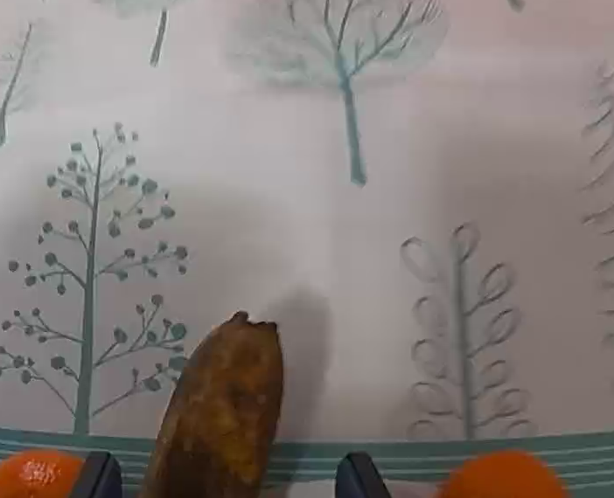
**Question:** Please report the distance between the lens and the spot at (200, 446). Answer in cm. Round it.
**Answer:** 12 centimetres

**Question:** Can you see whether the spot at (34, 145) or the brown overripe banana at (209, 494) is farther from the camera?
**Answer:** the spot at (34, 145)

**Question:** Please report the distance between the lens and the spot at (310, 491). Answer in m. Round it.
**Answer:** 0.15 metres

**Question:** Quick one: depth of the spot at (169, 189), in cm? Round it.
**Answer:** 20 centimetres

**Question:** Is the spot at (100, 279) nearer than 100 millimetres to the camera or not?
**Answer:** nope

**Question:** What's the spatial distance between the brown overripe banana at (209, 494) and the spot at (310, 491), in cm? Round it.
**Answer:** 4 centimetres

